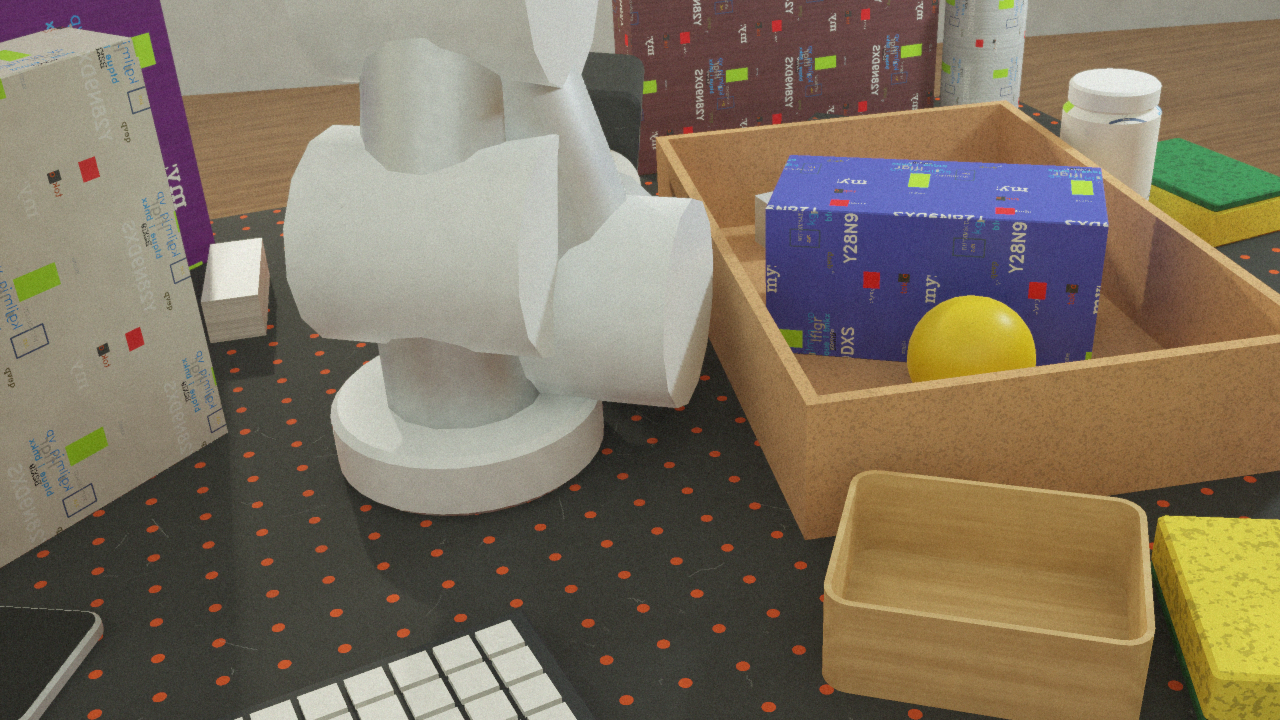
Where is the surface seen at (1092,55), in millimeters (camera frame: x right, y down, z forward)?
(1169, -787, 3357)

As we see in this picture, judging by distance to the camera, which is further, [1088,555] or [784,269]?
[784,269]

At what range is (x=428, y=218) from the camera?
599 millimetres

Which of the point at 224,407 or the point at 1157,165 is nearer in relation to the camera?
the point at 224,407

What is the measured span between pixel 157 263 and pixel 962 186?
445 millimetres

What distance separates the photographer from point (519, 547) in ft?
2.059

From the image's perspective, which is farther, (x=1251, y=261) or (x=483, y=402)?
(x=1251, y=261)

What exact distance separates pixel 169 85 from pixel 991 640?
66.8 cm

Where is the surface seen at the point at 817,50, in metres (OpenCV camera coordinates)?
(0.144, -0.251, 1.054)

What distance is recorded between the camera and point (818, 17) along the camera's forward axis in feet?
3.416

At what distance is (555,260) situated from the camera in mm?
638

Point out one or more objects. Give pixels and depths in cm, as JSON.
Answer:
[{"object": "tray", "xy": [989, 578], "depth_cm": 58.5}, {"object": "box", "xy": [931, 250], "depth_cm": 72.3}]

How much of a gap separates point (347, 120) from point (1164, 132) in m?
1.900

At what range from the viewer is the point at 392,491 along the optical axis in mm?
650

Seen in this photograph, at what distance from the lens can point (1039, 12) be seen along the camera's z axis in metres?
3.512

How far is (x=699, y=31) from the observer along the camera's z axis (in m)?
1.018

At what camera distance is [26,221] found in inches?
23.72

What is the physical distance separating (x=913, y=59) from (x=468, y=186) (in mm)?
599
